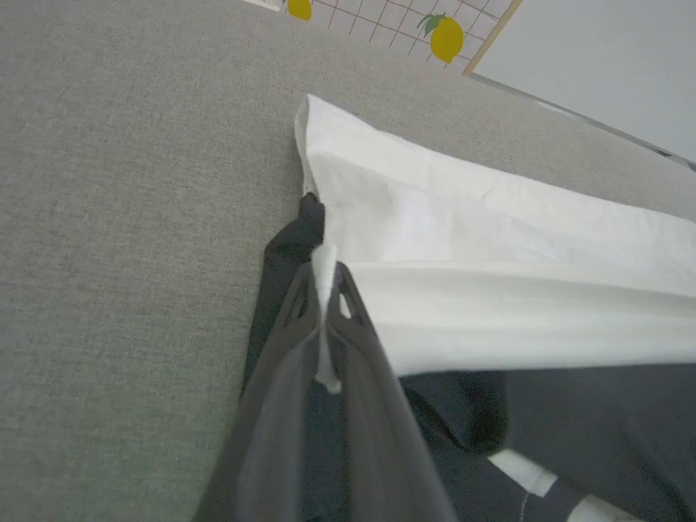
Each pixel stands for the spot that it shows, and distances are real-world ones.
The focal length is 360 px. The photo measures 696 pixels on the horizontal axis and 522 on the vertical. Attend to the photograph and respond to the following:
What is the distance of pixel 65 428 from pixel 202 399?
0.05m

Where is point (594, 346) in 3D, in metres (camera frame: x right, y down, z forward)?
(0.150, 0.052, 0.231)

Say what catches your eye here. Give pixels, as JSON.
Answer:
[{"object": "white hem", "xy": [325, 275]}]

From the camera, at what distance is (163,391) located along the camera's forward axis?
0.13 m

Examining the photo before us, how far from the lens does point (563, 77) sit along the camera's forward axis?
111.3cm

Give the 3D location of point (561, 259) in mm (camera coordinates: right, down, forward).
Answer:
(145, -2, 256)

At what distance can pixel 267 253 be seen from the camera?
0.561 feet

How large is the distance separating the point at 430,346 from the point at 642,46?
1340mm

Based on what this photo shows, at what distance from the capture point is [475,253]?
21.9cm

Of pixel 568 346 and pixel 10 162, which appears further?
pixel 568 346

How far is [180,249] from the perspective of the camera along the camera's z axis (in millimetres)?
161

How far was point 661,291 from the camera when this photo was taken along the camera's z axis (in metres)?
0.26

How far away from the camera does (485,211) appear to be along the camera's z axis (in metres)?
0.24

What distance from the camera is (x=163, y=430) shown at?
0.13m

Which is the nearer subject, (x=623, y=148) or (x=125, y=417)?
(x=125, y=417)

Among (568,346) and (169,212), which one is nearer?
(169,212)

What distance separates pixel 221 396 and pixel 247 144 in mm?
142

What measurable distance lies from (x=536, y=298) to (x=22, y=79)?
0.32 meters
